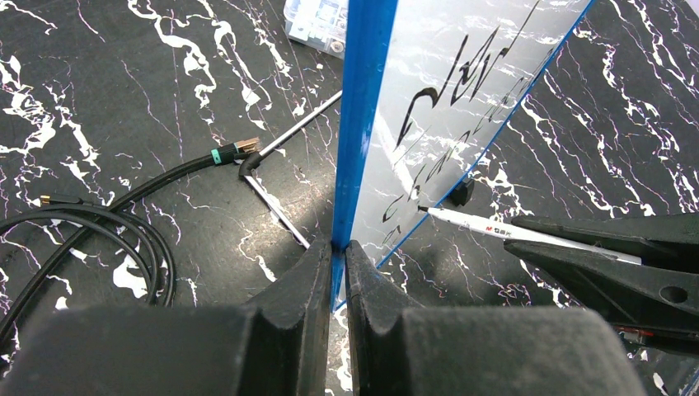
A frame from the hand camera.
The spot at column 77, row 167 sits 29 cm from the camera.
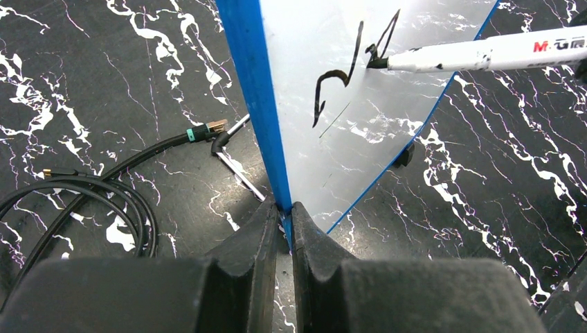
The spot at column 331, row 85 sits 8 cm from the camera.
